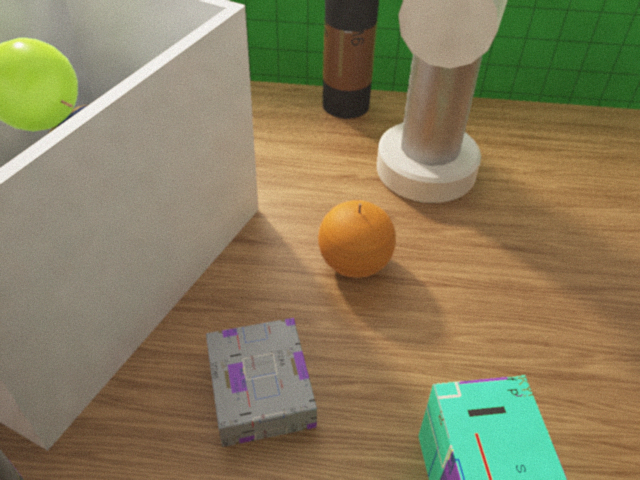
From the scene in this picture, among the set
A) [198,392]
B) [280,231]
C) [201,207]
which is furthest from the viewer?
[280,231]

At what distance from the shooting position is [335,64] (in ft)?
2.348

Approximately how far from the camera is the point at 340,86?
73.3cm

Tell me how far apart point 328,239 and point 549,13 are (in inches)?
23.15

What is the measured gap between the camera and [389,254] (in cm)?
55.5

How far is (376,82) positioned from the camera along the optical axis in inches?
40.00

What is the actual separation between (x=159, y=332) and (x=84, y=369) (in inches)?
3.21

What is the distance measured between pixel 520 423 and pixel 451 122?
31.5 centimetres

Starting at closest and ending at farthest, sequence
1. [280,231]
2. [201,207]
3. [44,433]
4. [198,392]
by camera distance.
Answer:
[44,433] < [198,392] < [201,207] < [280,231]

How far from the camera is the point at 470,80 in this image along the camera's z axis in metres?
0.583

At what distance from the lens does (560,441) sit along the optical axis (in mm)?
472

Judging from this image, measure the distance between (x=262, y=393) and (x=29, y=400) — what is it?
0.526 ft

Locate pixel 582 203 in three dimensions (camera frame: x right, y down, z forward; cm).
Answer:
(28.2, -3.9, 66.3)

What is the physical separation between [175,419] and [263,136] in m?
0.370

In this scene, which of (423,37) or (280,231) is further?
(280,231)

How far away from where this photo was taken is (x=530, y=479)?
37.3 centimetres

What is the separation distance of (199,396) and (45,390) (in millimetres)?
115

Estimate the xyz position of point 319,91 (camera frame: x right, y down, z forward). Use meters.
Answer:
(-0.001, -0.194, 0.806)

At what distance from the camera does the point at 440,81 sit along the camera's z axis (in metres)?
0.577

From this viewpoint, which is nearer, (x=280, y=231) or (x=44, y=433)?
(x=44, y=433)

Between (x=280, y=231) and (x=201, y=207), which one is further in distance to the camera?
(x=280, y=231)

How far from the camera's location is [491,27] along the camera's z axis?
0.513 m

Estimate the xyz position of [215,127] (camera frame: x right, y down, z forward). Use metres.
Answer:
(-0.087, -0.093, 0.513)
